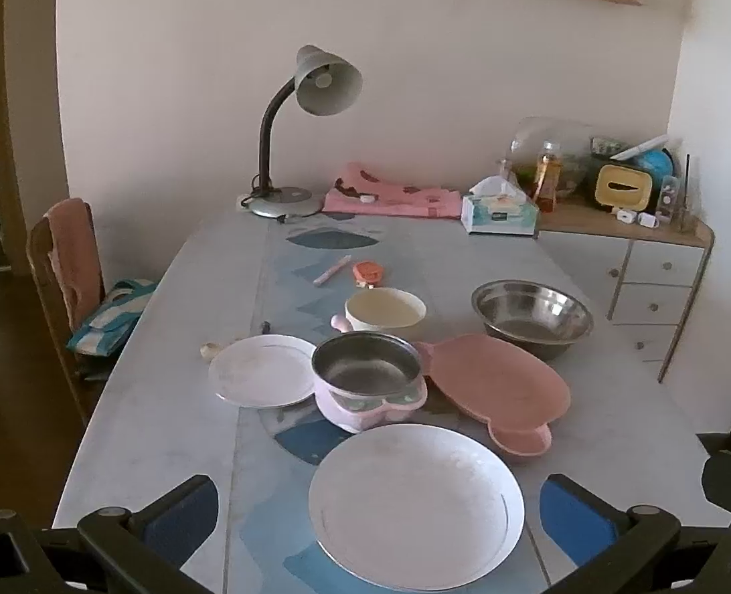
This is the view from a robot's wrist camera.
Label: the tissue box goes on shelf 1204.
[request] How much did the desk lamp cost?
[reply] The photo can't show what the lamp cost, so I can't tell.
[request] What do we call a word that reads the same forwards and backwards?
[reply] A word that reads the same both ways is called a palindrome.
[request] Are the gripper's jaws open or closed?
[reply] They are open.
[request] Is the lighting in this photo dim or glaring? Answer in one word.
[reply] Dim
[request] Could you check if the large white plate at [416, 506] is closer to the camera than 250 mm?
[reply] no
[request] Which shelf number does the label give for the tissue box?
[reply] Shelf 1204
